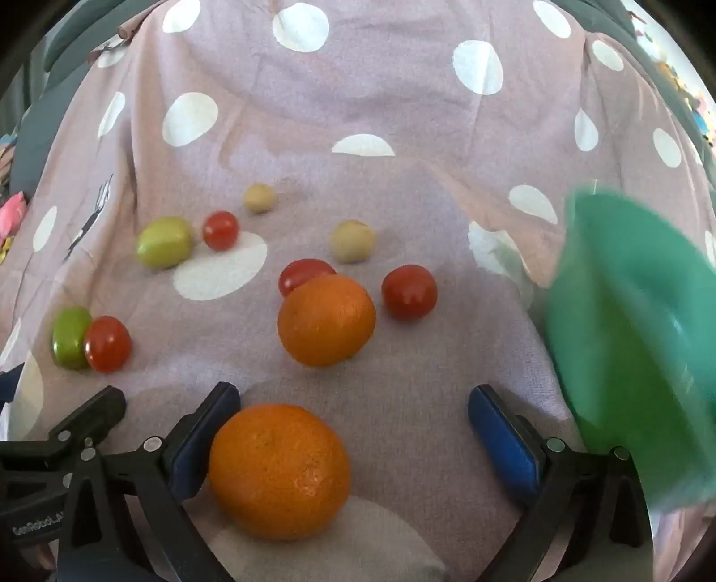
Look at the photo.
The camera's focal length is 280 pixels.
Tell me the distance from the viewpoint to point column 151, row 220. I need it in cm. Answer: 19.4
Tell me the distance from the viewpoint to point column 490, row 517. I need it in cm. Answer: 6.3
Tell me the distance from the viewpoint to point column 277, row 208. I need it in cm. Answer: 21.6
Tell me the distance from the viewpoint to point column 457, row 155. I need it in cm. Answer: 26.4
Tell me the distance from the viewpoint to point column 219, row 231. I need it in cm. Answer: 16.9
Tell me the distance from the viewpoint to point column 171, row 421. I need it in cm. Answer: 10.0
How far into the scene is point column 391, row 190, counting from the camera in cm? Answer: 21.0
